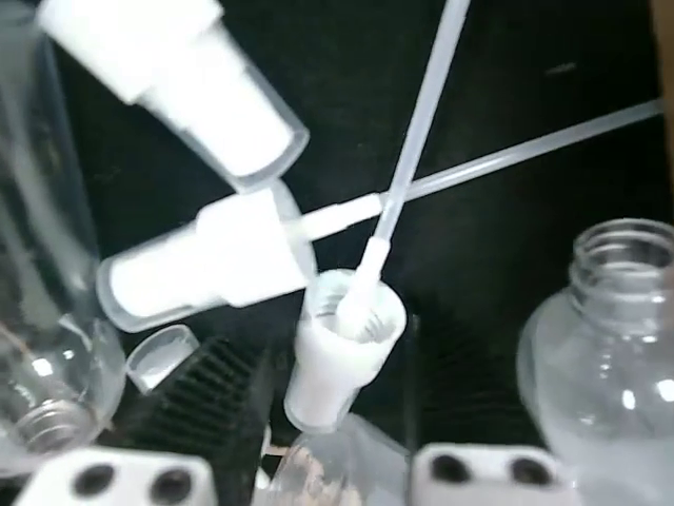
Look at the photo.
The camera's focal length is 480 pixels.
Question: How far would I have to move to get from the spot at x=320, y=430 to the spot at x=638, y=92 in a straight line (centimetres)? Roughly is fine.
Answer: about 11 cm

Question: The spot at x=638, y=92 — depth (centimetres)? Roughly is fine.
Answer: about 9 cm

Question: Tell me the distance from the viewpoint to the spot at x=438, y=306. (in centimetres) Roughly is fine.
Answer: about 12 cm

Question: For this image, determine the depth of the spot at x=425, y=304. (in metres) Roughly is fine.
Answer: about 0.12 m

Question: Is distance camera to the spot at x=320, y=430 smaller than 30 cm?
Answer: yes

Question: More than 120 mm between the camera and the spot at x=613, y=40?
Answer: no

